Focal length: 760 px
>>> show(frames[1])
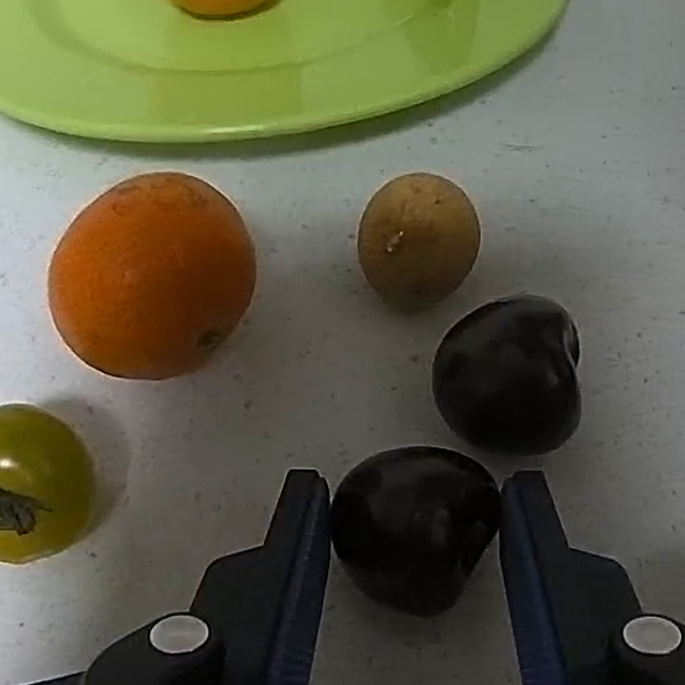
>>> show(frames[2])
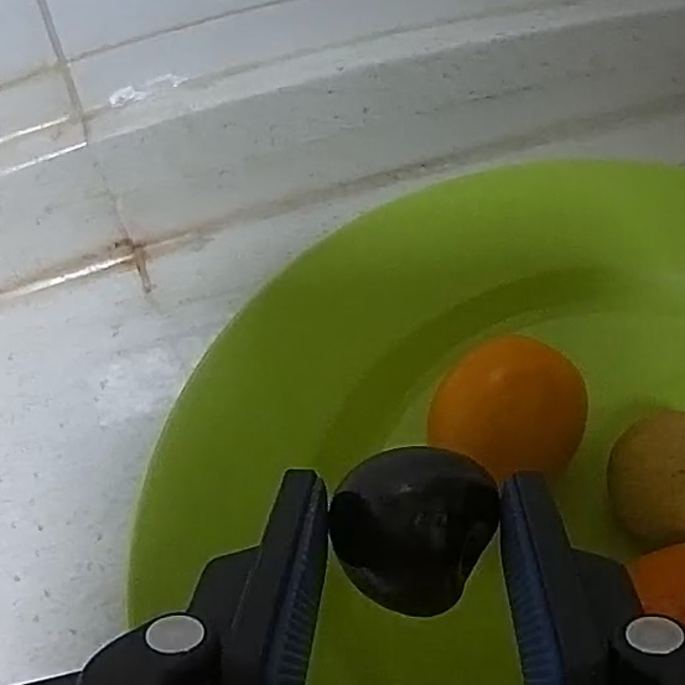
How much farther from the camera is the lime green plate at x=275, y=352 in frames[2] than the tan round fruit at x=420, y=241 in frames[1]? 2.6 centimetres
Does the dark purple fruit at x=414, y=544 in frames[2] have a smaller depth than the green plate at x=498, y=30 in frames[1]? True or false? True
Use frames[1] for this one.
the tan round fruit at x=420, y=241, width 2.7 centimetres
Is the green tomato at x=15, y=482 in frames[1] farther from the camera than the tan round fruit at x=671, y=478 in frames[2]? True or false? False
